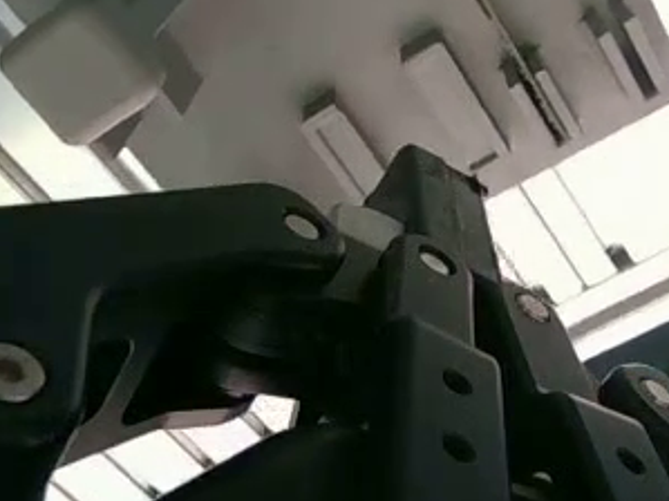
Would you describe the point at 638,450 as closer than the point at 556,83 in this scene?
Yes

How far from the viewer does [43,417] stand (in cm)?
7.4

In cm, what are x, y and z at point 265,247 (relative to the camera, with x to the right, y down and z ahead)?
(-0.8, 0.0, 10.9)

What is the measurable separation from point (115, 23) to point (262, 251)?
0.392 ft

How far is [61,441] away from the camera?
75mm

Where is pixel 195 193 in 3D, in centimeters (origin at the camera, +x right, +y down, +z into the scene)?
(-1.7, -0.7, 11.2)

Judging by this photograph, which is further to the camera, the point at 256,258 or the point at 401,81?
the point at 401,81

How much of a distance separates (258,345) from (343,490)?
0.03 m

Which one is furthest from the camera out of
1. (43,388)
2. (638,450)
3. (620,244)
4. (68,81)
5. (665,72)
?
(620,244)

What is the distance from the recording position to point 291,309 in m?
0.11

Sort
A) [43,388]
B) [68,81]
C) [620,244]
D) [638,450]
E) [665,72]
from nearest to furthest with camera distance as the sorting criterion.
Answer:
[43,388] < [638,450] < [68,81] < [665,72] < [620,244]

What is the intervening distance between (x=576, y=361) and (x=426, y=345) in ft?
0.11

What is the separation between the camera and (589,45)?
333 millimetres

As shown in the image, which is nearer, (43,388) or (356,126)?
(43,388)

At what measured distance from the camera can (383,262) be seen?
0.402 ft

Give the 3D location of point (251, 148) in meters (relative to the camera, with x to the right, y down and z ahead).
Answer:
(-0.034, -0.042, 0.365)

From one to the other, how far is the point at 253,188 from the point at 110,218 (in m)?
0.02

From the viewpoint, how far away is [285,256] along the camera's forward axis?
0.361 feet

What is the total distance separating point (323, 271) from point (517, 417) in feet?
0.10

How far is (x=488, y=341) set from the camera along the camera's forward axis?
12.3 cm

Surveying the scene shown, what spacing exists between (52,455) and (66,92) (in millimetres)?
151

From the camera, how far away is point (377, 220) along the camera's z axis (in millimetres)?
138

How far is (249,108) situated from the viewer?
35.6 cm
